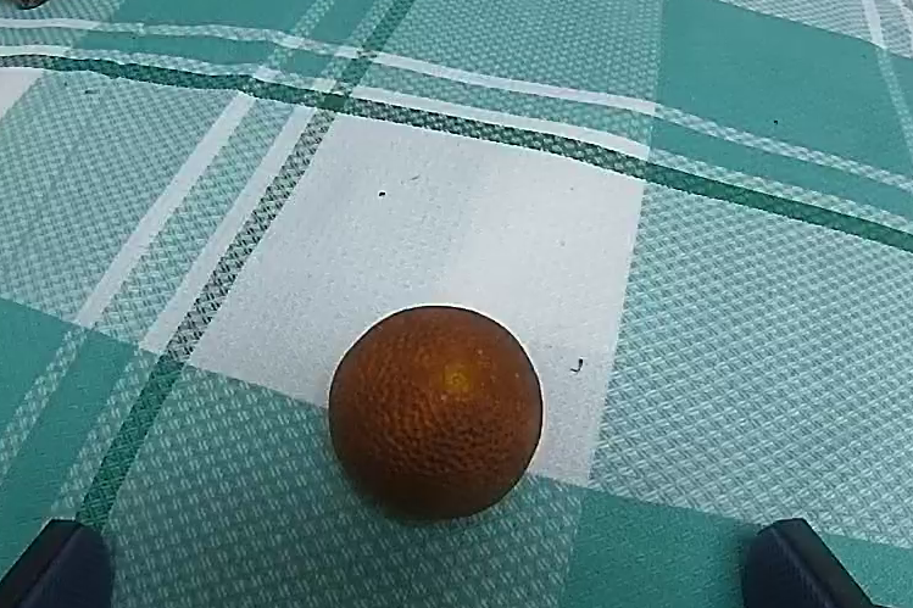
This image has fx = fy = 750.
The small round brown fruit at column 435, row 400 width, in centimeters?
3.0 cm
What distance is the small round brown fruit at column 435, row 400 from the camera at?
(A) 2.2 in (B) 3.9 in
B
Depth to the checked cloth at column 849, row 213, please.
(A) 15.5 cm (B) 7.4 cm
A
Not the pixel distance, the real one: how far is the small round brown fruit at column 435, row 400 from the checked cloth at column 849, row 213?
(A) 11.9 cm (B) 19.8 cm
A
